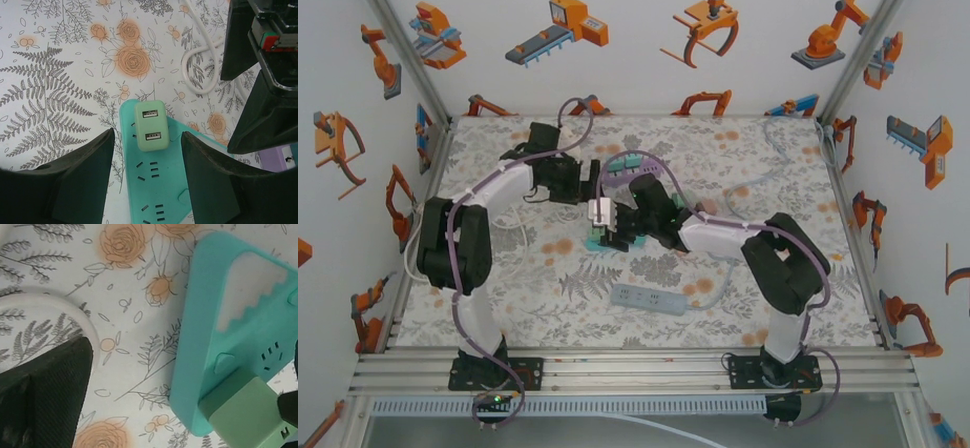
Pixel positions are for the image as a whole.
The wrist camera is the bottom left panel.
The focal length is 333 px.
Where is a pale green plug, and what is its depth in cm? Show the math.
Position in the image: (247, 424)
Edges: (223, 439), (275, 393)
Apparent span = sqrt((275 - 223)^2 + (439 - 393)^2) = 69 px
Physical span ≈ 4.0 cm
Distance from the camera = focal length * physical span / apparent span = 333 * 4.0 / 69 = 19.3 cm
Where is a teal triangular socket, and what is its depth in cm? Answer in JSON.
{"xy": [260, 311], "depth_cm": 20.2}
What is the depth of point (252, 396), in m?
0.195
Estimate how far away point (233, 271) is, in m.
0.177
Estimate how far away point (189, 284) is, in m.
0.202
